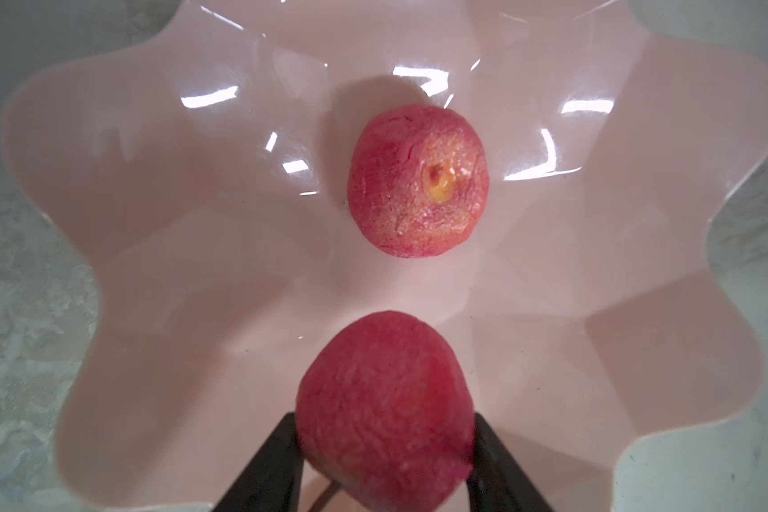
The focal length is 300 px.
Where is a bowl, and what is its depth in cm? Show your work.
Pixel: (176, 146)
Edges: (65, 235), (711, 275)
Span in pixels = sqrt((711 - 65)^2 + (275 - 235)^2) = 647 px
Real span ≈ 23.4 cm
Distance from the camera = focal length * real span / span in pixels = 300 * 23.4 / 647 = 10.9 cm
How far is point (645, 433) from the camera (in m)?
0.126
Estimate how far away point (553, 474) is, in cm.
13.2
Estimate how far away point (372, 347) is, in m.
0.084
